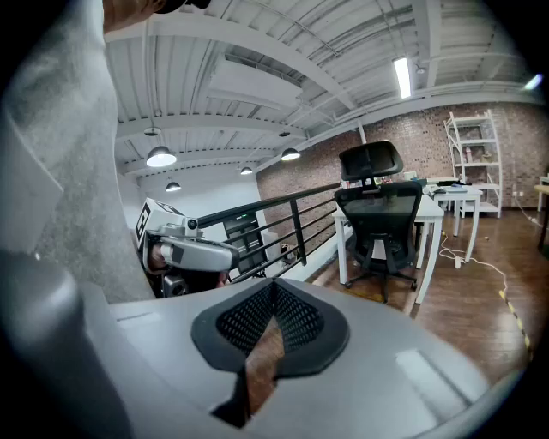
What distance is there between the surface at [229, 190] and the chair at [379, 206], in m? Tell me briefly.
Straight line: 6.05 m.

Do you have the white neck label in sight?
nope

